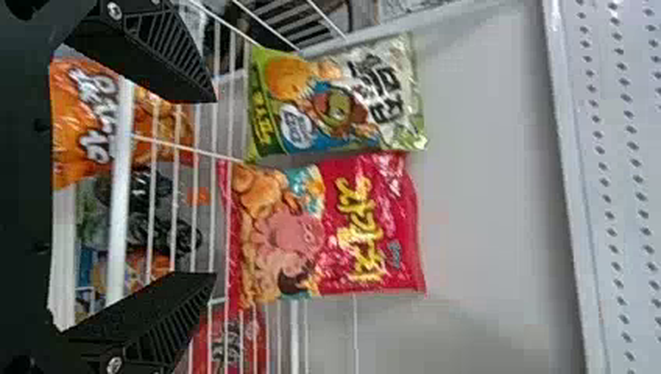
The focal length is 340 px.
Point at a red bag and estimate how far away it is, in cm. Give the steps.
Position in the image: (325, 232)
Edges: (231, 236), (416, 222)
Span in pixels = sqrt((416 - 231)**2 + (236 - 222)**2) = 186 px
Physical span ~ 22.0 cm
Distance = focal length * physical span / span in pixels = 340 * 22.0 / 186 = 40.2 cm
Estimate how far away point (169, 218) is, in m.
0.507
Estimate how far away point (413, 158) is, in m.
0.439
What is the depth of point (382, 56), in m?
0.431
